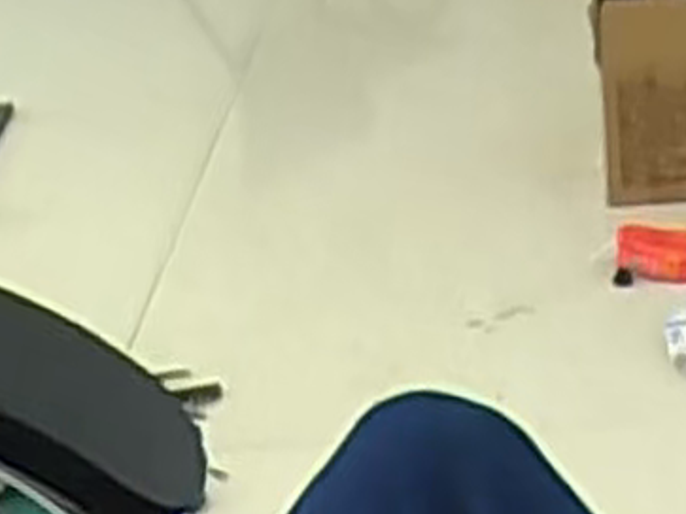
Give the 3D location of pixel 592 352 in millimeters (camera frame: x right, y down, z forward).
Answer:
(247, 95, 1440)

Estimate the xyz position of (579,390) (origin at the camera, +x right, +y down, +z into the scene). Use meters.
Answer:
(0.228, 0.129, 1.403)

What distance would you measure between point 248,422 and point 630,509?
381 mm

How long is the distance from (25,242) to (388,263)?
1.770ft

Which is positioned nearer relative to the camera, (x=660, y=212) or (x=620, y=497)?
(x=620, y=497)

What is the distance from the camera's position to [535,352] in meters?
1.46

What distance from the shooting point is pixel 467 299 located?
4.922ft

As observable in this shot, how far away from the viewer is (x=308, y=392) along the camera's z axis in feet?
4.91

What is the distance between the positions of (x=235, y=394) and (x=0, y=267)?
1.767ft

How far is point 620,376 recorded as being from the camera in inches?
55.25

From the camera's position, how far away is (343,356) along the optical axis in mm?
1506

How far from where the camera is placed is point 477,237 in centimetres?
150.7

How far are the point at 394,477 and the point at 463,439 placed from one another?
33 mm

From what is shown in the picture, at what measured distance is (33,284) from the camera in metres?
1.90

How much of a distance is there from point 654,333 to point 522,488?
938 millimetres

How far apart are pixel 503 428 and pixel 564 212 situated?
1.00m

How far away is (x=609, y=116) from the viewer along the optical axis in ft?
5.19

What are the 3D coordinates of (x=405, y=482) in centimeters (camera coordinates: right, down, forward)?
(2.3, 8.4, 54.6)

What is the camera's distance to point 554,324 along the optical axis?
4.895 feet
